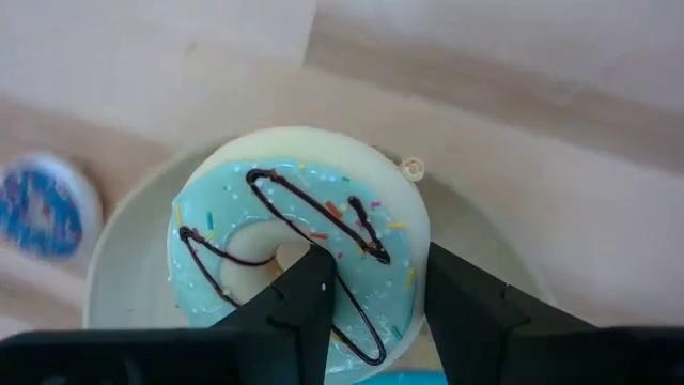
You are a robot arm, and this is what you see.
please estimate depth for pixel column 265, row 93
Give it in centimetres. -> 14.2 cm.
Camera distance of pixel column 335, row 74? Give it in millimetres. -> 135 mm.
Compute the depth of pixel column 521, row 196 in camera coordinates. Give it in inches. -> 5.2 in.
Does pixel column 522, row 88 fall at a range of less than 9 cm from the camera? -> No.
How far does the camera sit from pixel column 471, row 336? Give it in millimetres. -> 71 mm.
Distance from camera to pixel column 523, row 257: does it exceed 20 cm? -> No.
